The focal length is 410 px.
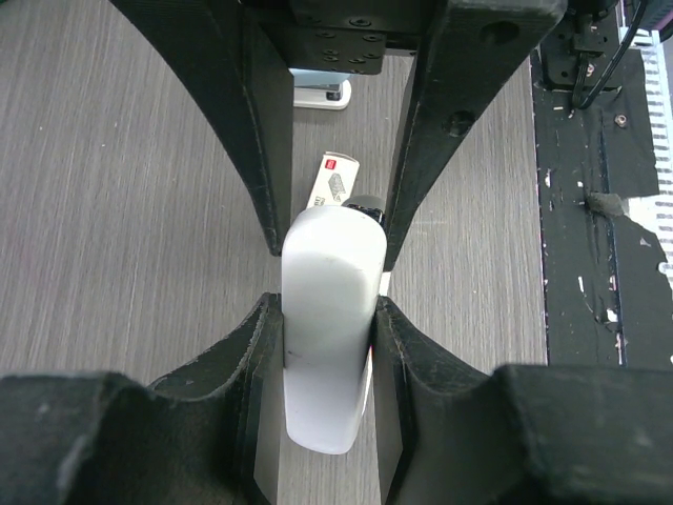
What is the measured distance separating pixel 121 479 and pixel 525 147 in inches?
15.51

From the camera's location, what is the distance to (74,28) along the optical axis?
37.7cm

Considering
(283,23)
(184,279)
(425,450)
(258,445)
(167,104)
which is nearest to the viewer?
(425,450)

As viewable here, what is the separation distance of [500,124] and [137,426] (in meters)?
0.392

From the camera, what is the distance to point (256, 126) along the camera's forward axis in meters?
0.124

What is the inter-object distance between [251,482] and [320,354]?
52 millimetres

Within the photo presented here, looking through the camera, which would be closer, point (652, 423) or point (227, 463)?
point (652, 423)

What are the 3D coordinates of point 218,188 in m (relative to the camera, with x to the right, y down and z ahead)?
(-0.100, -0.055, 0.347)

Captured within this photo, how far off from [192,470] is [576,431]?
48 mm

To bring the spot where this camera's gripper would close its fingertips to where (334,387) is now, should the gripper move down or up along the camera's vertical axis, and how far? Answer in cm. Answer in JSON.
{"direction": "down", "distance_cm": 2.6}

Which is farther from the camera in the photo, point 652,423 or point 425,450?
point 425,450

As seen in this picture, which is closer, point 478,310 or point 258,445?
point 258,445

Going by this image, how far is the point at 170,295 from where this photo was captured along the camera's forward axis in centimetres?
32.6

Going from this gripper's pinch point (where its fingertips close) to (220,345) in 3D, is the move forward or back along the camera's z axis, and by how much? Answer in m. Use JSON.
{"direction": "back", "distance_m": 0.053}

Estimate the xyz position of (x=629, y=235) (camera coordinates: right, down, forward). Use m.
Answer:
(0.248, -0.017, 0.347)

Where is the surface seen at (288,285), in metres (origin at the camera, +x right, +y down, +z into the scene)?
(-0.014, 0.009, 0.118)

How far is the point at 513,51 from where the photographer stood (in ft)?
0.290

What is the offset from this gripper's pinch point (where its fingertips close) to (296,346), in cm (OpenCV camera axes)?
(-1.0, 1.1, -1.9)

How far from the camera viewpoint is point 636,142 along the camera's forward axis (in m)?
0.367

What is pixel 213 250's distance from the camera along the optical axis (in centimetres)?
33.6

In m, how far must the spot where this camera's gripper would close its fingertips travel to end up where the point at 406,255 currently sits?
0.201

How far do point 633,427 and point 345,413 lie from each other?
12.3 centimetres

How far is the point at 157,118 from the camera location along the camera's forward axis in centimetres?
36.0

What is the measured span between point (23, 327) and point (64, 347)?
0.037 meters

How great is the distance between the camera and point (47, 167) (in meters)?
0.346

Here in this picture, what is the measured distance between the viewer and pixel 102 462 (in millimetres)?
35

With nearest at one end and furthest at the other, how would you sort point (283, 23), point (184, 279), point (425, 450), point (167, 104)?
point (425, 450) → point (283, 23) → point (184, 279) → point (167, 104)
